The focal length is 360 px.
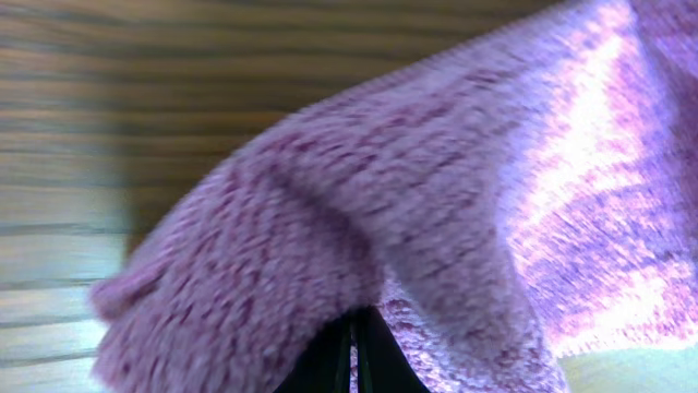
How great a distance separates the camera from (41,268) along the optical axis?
0.260ft

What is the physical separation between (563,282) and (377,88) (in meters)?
0.099

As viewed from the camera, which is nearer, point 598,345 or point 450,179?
point 450,179

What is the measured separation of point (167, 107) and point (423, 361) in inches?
3.99

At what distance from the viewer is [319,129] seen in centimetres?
8.9

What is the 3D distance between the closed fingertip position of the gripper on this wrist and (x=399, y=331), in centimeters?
2.1

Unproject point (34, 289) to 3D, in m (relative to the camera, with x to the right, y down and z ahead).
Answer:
(-0.072, 0.021, 0.080)

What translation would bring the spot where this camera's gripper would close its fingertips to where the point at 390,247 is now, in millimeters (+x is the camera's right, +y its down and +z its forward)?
(12, -19, 5)

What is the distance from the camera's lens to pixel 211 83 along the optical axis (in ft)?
0.262

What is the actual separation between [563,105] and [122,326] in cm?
13.9

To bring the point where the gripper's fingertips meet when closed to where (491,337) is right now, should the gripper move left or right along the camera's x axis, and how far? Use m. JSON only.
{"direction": "right", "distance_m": 0.044}

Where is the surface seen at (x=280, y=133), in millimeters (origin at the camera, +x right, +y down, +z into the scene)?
(-17, -16, 87)

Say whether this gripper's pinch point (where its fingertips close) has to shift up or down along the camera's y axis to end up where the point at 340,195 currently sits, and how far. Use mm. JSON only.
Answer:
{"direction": "up", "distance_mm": 34}

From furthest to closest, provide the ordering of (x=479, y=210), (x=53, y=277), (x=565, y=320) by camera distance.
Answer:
1. (x=565, y=320)
2. (x=479, y=210)
3. (x=53, y=277)

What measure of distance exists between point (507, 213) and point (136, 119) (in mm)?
104

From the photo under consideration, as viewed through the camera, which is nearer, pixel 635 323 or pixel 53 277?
pixel 53 277

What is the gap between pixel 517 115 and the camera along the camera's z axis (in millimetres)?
102

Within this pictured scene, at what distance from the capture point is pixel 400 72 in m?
0.092

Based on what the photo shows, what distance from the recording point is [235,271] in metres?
0.093

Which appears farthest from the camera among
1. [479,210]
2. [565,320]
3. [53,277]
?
[565,320]

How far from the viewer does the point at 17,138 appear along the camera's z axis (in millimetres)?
72

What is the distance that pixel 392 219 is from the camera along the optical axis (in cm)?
9.8

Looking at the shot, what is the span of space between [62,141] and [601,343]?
0.653ft

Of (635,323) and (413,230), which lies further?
(635,323)

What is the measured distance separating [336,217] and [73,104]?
64 millimetres

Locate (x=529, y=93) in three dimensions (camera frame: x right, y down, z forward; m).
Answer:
(0.052, -0.030, 0.103)

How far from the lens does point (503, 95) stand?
10.0 centimetres
